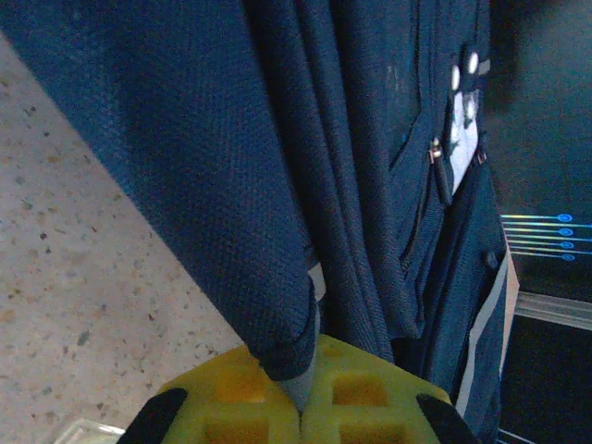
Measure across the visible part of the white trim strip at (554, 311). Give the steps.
Real span ≈ 4.8 cm
Edges: (553, 322), (557, 298)
Apparent span = sqrt((557 - 553)^2 + (322 - 298)^2) = 24 px
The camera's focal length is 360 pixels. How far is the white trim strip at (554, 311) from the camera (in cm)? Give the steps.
Distance from the camera = focal length * real span / apparent span = 360 * 4.8 / 24 = 72.0 cm
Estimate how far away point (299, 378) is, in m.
0.07
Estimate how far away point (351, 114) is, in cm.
13.1
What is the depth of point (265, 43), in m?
0.09
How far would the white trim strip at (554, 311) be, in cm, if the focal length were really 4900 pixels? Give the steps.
Distance from the camera = focal length * real span / apparent span = 4900 * 4.8 / 24 = 980.0 cm
